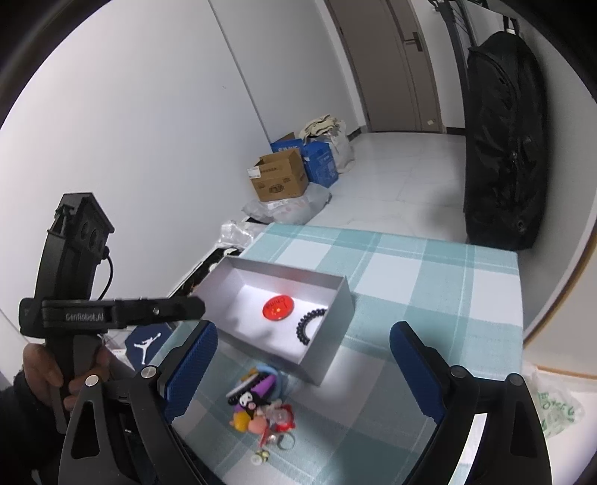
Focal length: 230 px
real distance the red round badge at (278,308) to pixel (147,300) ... 175 mm
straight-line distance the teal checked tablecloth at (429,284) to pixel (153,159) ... 1103 mm
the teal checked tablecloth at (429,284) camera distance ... 247 mm
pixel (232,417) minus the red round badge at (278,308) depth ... -91 mm
